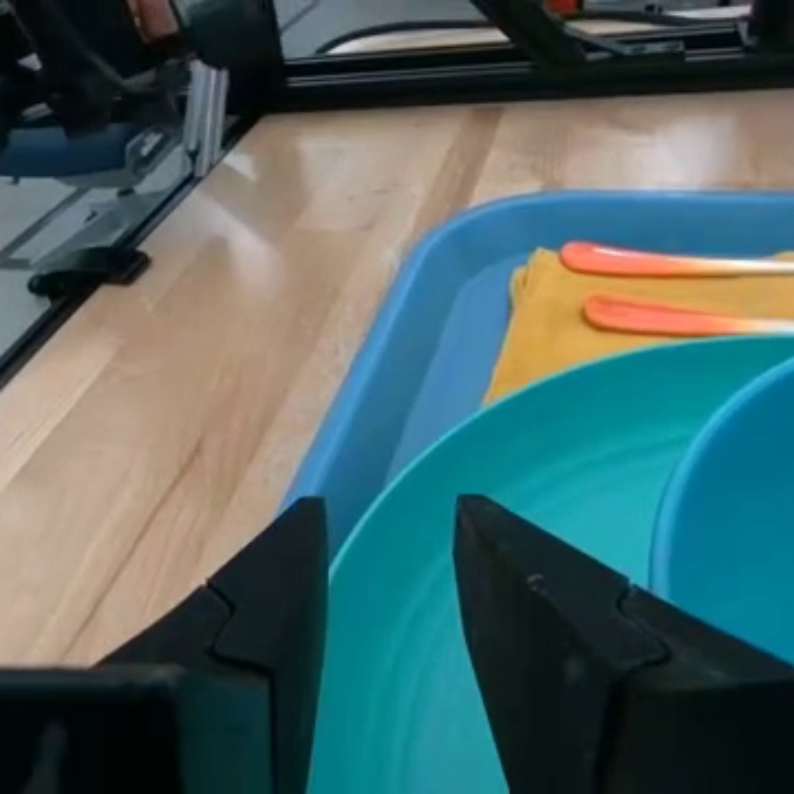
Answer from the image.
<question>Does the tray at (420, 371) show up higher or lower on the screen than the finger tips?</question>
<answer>higher</answer>
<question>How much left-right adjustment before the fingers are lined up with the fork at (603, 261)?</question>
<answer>10.8 cm right</answer>
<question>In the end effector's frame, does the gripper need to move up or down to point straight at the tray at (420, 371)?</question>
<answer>down</answer>
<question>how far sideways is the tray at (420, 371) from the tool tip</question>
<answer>2.8 cm right</answer>
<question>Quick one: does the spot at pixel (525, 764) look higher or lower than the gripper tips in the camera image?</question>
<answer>lower</answer>
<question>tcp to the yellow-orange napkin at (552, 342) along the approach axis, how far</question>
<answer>16.5 cm</answer>
